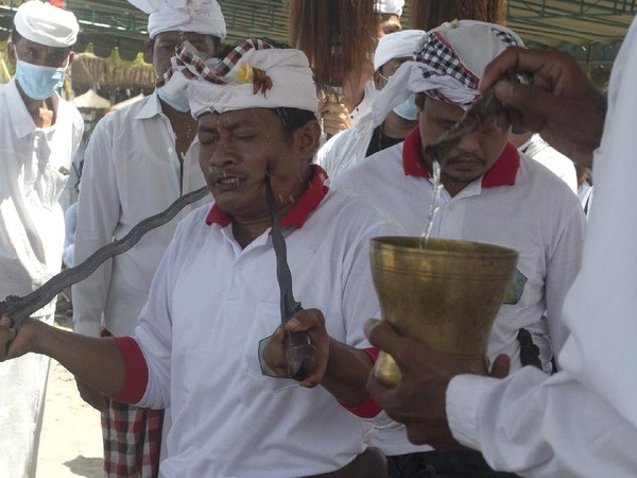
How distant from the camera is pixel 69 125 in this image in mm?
6615

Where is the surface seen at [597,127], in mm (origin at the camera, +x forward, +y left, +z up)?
(2386, -605, 241)

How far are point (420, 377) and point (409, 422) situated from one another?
0.33 feet

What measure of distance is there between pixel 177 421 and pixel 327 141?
10.6 ft

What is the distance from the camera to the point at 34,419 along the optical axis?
6081 mm

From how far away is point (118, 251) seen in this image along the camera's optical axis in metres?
2.78

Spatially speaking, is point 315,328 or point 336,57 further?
point 336,57

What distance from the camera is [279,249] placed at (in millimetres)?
2625

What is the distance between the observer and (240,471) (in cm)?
276

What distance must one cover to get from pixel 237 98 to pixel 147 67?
22.5 metres

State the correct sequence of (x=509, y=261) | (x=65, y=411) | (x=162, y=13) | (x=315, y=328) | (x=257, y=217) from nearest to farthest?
(x=509, y=261), (x=315, y=328), (x=257, y=217), (x=162, y=13), (x=65, y=411)

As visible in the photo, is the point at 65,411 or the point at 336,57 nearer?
the point at 336,57

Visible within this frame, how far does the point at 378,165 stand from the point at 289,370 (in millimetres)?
1591

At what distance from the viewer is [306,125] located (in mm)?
3227

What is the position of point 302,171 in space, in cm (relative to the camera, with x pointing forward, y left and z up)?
(316, 5, 20)

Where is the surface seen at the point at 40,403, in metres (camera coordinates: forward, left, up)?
(6.11, 1.57, -0.93)

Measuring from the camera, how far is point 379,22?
19.8ft

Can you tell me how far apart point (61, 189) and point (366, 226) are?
12.6 feet

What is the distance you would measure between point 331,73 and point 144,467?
2.32m

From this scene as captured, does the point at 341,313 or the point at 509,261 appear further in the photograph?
the point at 341,313

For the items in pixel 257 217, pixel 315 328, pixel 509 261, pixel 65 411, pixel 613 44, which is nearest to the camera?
pixel 509 261

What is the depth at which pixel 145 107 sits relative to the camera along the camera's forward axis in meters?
4.89

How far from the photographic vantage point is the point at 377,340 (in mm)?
1921
